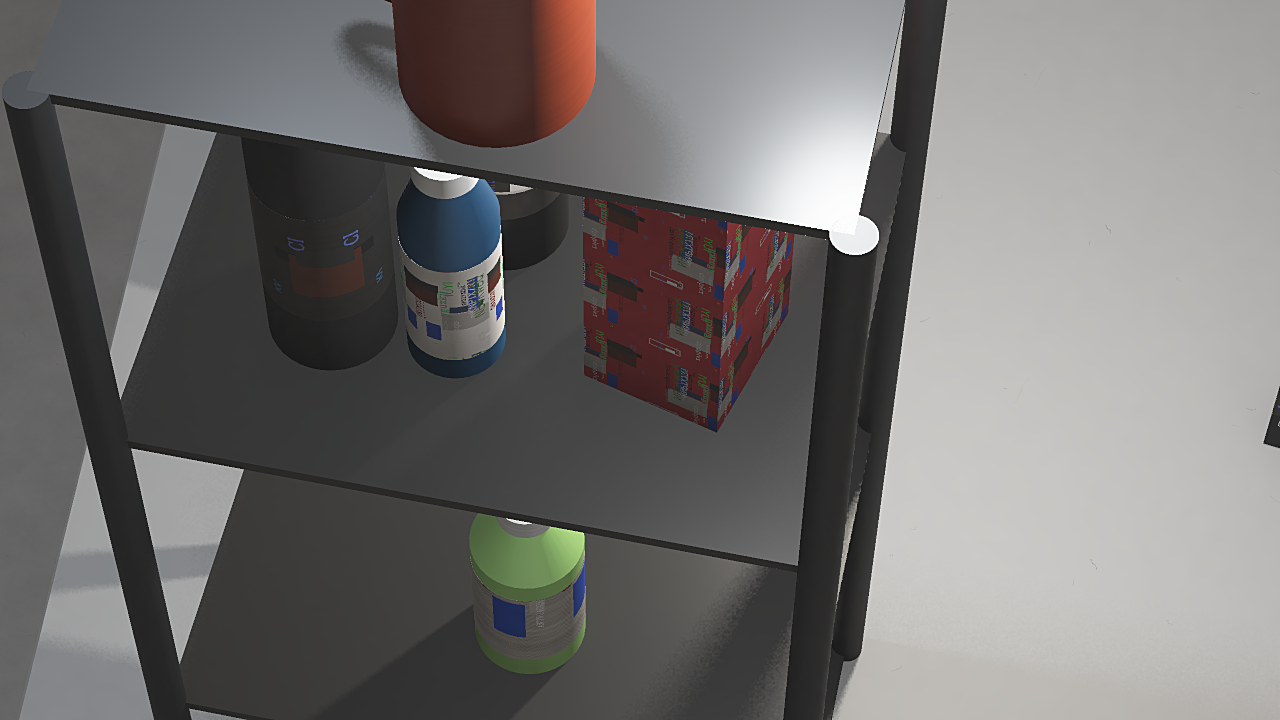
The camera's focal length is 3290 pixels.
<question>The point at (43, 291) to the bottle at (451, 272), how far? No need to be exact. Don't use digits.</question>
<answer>one hundred seventy-five centimetres</answer>
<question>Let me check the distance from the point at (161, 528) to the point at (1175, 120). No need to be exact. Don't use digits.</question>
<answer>seventy-four centimetres</answer>
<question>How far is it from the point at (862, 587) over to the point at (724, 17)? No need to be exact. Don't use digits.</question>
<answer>sixty-nine centimetres</answer>
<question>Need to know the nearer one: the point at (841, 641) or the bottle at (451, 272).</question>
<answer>the bottle at (451, 272)</answer>
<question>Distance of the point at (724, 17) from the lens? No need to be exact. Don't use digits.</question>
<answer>one hundred thirty centimetres</answer>
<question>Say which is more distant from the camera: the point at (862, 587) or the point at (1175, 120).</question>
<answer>the point at (1175, 120)</answer>
